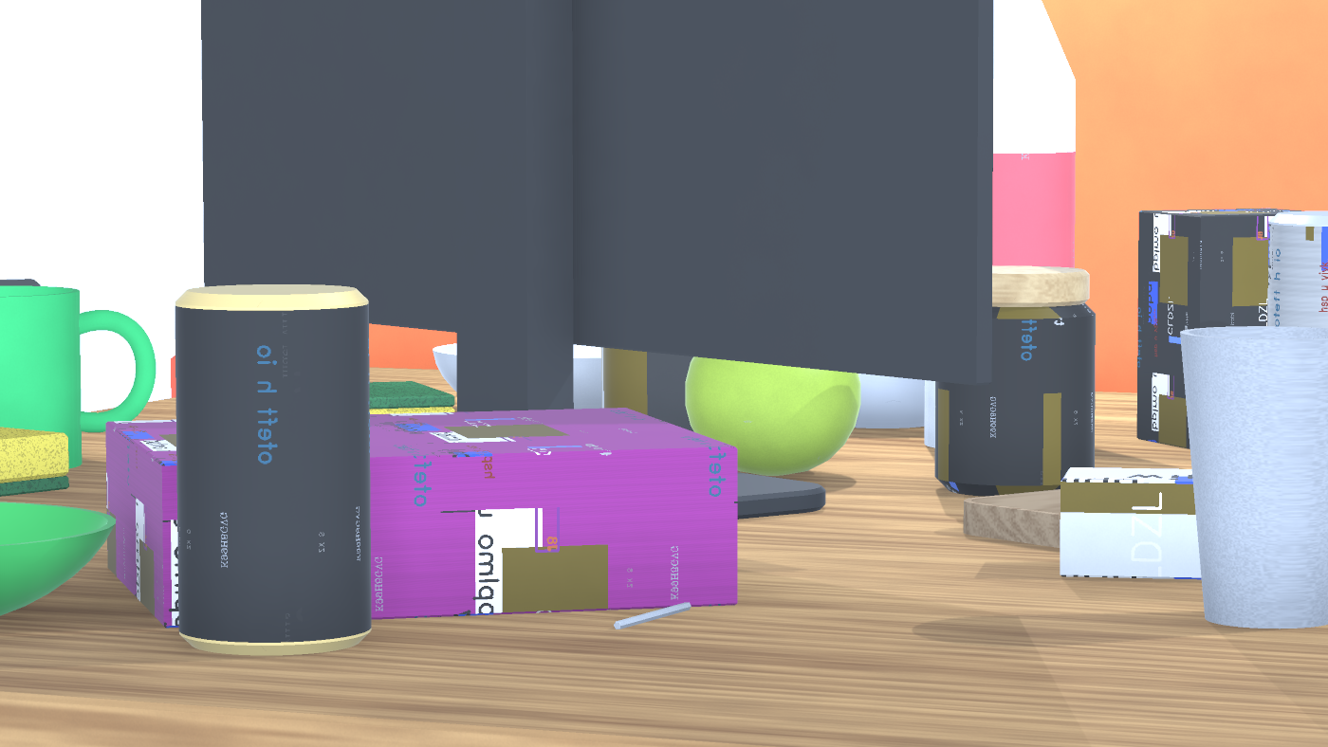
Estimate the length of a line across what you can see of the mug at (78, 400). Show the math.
Physical size ≈ 8.6 cm
Edge pixels: (78, 289), (78, 465)
Size in the image = 465 − 289 = 176 px
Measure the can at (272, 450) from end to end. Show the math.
Physical size ≈ 12.5 cm
Edge pixels: (271, 284), (275, 654)
Size in the image = √((275 − 271)² + (654 − 284)²) = 370 px
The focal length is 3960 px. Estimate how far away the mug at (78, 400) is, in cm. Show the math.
Depth = focal length × physical size / size in the image = 3960 × 8.6 / 176 = 193.5 cm
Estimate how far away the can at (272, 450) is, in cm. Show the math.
Depth = focal length × physical size / size in the image = 3960 × 12.5 / 370 = 133.8 cm
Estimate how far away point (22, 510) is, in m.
1.494
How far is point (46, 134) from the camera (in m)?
5.587
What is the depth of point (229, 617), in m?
1.333
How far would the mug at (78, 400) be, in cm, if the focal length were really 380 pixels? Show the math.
Depth = focal length × physical size / size in the image = 380 × 8.6 / 176 = 18.6 cm
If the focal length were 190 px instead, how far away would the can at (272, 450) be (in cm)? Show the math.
Depth = focal length × physical size / size in the image = 190 × 12.5 / 370 = 6.4 cm
